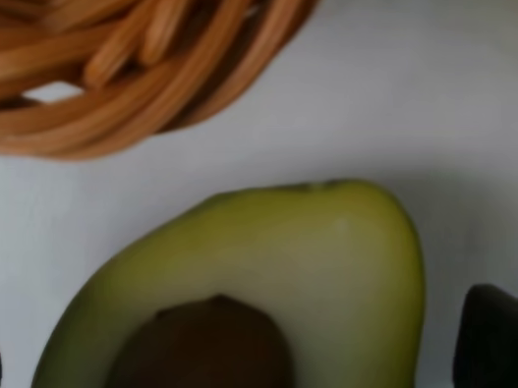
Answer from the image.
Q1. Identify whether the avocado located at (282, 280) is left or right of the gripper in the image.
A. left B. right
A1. B

